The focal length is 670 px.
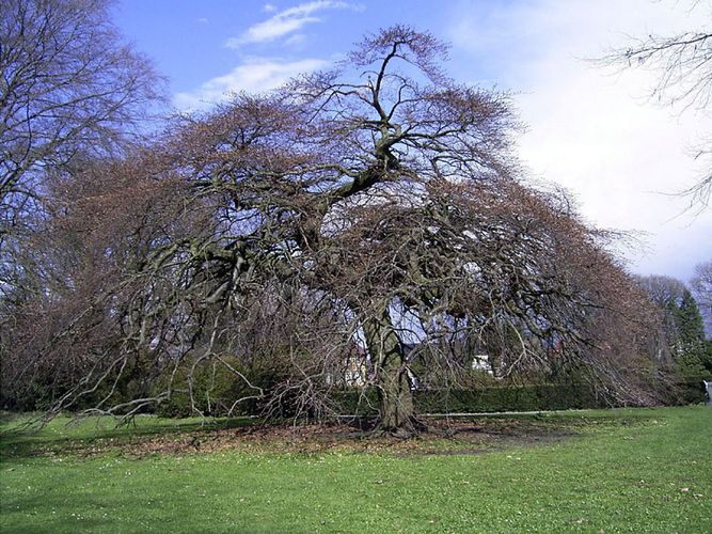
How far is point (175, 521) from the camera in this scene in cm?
652

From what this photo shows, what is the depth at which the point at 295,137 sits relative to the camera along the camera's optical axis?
1456 centimetres

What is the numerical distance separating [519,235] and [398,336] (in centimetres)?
313

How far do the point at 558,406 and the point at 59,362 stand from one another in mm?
15848

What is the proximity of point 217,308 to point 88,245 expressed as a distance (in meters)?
2.98

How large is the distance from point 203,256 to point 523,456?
24.2 ft

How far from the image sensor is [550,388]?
21.9 m

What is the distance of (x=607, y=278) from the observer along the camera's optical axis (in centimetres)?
1366

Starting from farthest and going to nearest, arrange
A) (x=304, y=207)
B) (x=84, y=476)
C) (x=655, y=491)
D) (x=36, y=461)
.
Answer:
(x=304, y=207) > (x=36, y=461) > (x=84, y=476) > (x=655, y=491)

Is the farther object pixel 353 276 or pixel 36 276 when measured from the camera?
pixel 36 276

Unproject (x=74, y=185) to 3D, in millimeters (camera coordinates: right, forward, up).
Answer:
(-6353, 15211, 1841)

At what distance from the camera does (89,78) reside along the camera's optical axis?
17.0m

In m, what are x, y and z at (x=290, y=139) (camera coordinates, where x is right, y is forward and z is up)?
(-1.40, 14.55, 2.75)

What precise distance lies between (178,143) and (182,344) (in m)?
4.15

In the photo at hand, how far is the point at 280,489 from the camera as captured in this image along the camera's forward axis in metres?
8.17

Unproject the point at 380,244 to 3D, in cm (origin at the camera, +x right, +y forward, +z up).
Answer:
(49, 1358, 46)

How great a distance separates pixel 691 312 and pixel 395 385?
110ft

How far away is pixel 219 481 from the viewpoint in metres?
8.91

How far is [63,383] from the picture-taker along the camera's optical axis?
20500 millimetres

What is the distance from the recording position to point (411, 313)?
13414mm

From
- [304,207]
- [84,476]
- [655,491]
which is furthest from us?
[304,207]

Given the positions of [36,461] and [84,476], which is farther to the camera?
[36,461]

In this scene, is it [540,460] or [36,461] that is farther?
[36,461]
